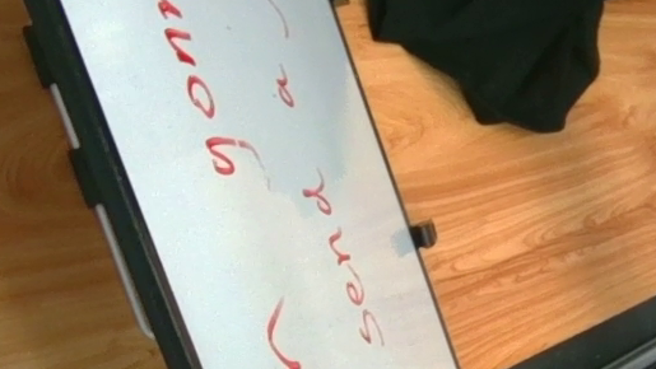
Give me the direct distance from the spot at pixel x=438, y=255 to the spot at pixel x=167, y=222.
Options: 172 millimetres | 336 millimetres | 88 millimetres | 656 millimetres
336 millimetres
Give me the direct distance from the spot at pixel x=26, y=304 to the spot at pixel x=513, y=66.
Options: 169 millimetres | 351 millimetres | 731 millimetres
351 millimetres
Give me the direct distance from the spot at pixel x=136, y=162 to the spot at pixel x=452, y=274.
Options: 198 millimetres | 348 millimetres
348 millimetres
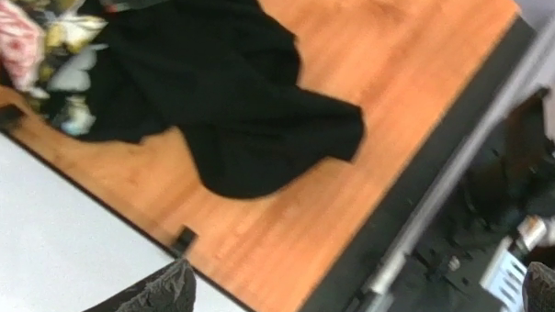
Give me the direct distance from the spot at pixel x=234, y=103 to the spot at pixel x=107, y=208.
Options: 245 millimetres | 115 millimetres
115 millimetres
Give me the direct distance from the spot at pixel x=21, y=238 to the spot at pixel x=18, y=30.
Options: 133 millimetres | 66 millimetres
133 millimetres
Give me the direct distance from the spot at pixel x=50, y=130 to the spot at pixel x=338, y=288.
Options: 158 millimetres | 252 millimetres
252 millimetres
